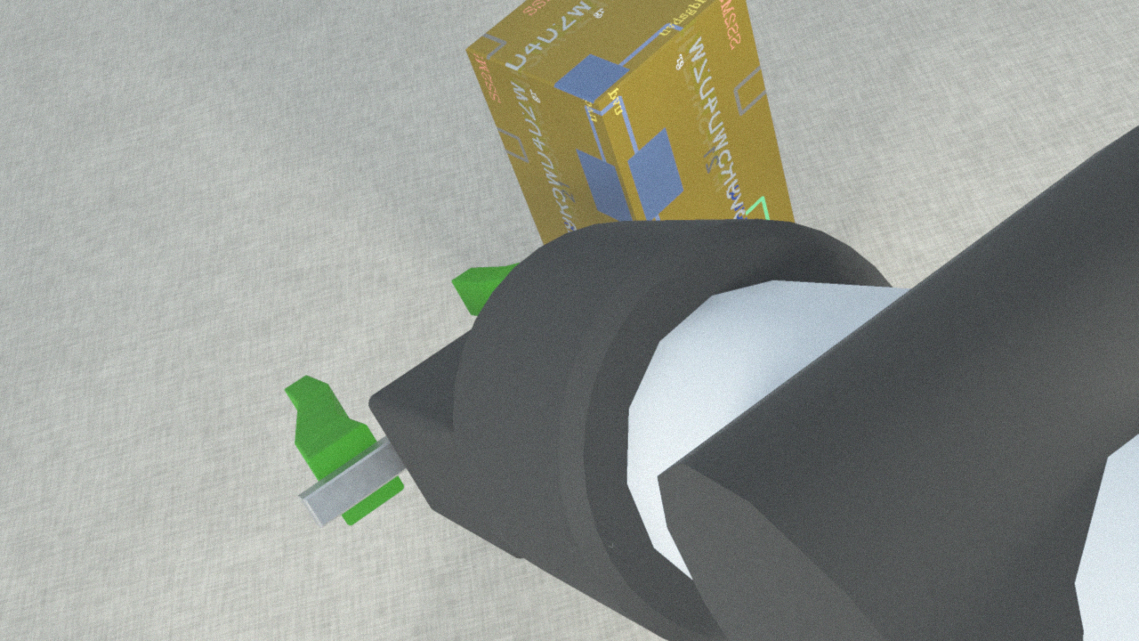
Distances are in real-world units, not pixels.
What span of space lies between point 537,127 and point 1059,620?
38.0cm

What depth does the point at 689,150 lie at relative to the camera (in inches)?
19.47

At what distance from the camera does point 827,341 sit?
0.622 feet

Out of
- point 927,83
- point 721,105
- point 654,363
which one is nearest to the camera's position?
point 654,363

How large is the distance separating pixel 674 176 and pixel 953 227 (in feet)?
0.635

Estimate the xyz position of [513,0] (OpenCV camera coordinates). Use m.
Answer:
(-0.034, -0.194, 0.859)

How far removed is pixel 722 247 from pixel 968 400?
88mm

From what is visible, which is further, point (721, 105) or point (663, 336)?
point (721, 105)

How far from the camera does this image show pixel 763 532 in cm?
14.7

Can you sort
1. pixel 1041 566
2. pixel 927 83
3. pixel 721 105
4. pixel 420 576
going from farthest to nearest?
pixel 927 83, pixel 420 576, pixel 721 105, pixel 1041 566

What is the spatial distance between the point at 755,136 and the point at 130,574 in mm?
336

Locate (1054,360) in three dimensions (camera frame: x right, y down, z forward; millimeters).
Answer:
(50, 4, 146)

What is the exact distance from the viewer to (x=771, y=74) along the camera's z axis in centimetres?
74.3

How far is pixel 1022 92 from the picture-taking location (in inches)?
26.81

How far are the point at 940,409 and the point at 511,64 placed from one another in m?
0.354

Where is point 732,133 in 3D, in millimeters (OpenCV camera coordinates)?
(59, -67, 508)

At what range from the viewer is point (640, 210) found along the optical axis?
0.489 meters

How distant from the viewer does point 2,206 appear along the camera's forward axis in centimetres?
86.0

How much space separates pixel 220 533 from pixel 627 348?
0.447m

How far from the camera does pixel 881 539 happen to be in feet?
0.451

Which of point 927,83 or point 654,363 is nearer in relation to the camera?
point 654,363

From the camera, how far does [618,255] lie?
0.239 m
